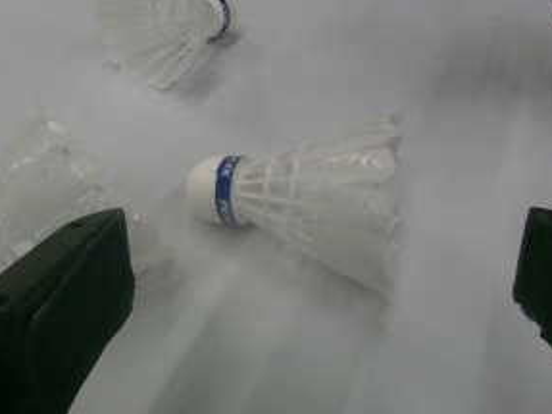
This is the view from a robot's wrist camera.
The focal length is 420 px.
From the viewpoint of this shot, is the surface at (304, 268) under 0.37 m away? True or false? true
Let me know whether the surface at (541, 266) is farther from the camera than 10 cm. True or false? false
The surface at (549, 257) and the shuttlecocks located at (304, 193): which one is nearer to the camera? the surface at (549, 257)
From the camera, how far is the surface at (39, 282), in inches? 2.5 in
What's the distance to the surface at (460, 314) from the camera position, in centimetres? 15.2 cm
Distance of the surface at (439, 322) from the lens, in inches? 5.9 in
